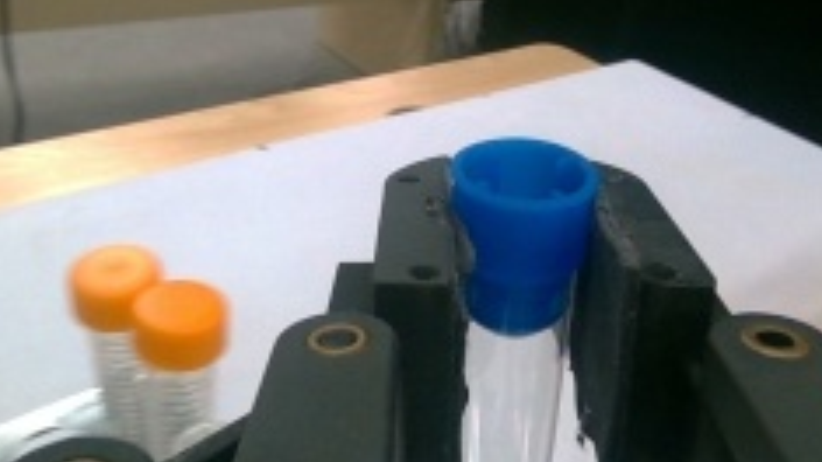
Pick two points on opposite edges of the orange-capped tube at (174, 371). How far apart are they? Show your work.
Physical size ≈ 1.5 cm
Endpoints: (145, 371), (215, 371)
Size in the image = 215 - 145 = 70 px
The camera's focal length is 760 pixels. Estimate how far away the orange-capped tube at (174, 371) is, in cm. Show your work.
Depth = focal length * physical size / size in the image = 760 * 1.5 / 70 = 16.3 cm
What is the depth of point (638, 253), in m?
0.083
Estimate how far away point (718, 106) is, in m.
0.651
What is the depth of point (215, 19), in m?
2.498
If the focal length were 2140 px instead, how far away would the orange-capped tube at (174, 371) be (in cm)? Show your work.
Depth = focal length * physical size / size in the image = 2140 * 1.5 / 70 = 45.9 cm
